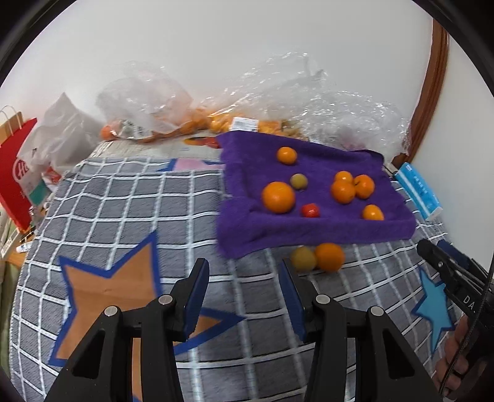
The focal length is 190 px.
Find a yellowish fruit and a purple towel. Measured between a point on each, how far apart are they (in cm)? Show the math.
Yellowish fruit: pixel (303, 258), depth ≈ 17.8 cm
Purple towel: pixel (247, 222), depth ≈ 17.6 cm
Offset in the image plane ≈ 6.6 cm
Depth offset = 17.8 − 17.6 = 0.2 cm
Total distance = √(offset in the image plane² + depth offset²) = √(6.6² + 0.2²) = 6.6 cm
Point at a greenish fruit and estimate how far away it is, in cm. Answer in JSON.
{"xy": [298, 181], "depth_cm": 26.6}
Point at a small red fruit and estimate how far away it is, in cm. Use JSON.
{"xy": [310, 210], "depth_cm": 22.2}
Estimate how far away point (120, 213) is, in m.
0.197
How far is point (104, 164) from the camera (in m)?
0.245
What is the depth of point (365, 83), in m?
0.369
